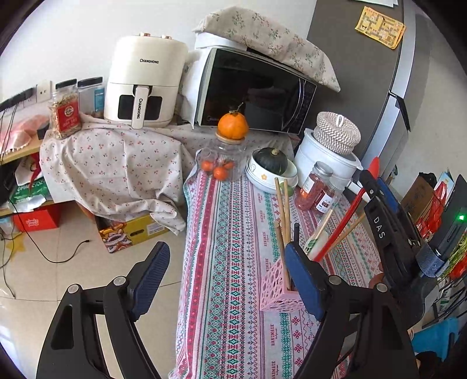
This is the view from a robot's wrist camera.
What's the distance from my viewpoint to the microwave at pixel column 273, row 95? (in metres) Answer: About 0.53 metres
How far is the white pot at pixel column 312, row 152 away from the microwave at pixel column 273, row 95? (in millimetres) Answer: About 236 millimetres
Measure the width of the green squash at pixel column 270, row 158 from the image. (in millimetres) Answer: About 101 millimetres
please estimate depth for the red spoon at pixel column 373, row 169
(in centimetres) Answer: About 18 centimetres
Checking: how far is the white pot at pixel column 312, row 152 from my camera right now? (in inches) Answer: About 20 inches
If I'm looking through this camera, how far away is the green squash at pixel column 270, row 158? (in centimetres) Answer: About 50 centimetres
